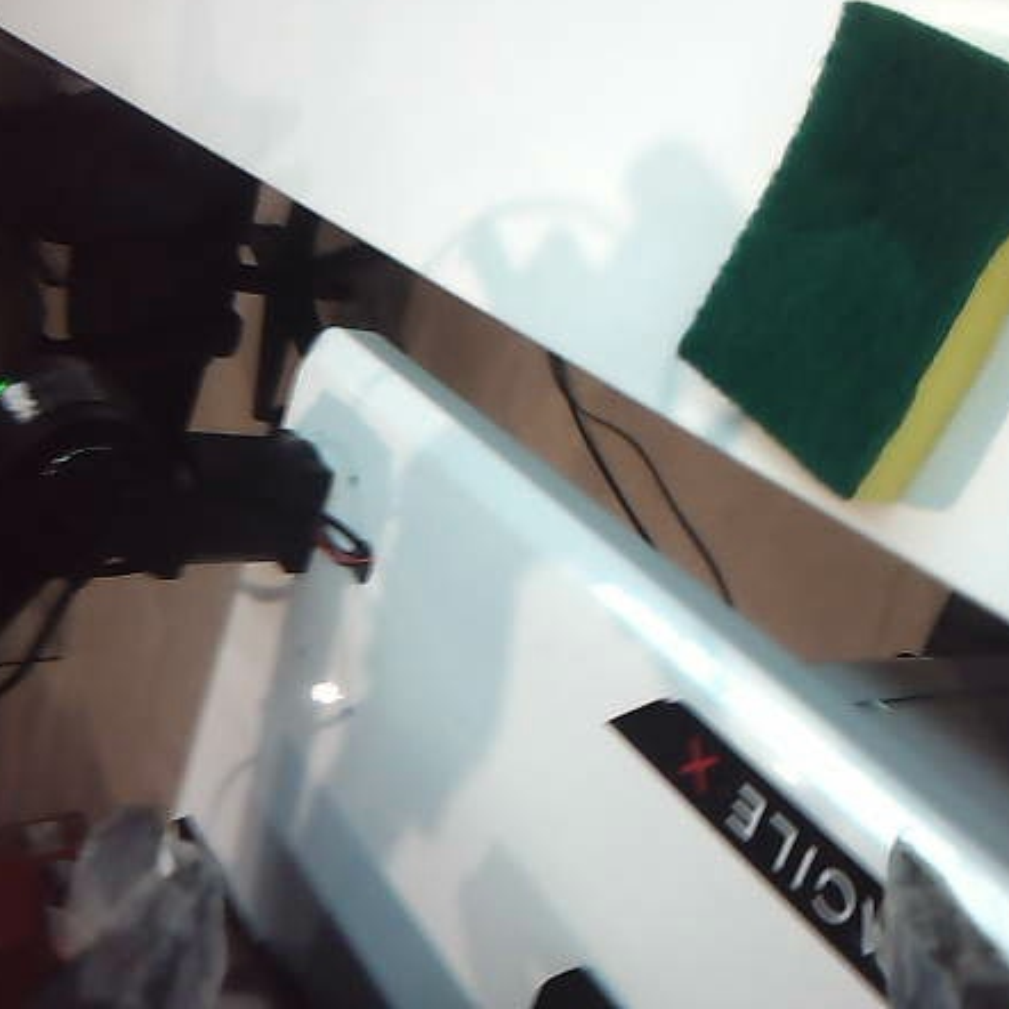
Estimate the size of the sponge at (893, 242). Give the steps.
True size ≈ 10.1 cm
Opposite edges: (783, 441), (996, 58)
Size in pixels = √((996 - 783)² + (441 - 58)²) = 438 px
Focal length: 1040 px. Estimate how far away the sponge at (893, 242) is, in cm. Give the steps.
Depth = focal length · true size / size in pixels = 1040 · 10.1 / 438 = 24.0 cm
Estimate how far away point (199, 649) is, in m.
2.634
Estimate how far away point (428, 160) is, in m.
0.442
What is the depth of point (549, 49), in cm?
38.5
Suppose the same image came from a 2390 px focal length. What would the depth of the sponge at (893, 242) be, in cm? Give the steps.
Depth = focal length · true size / size in pixels = 2390 · 10.1 / 438 = 55.1 cm
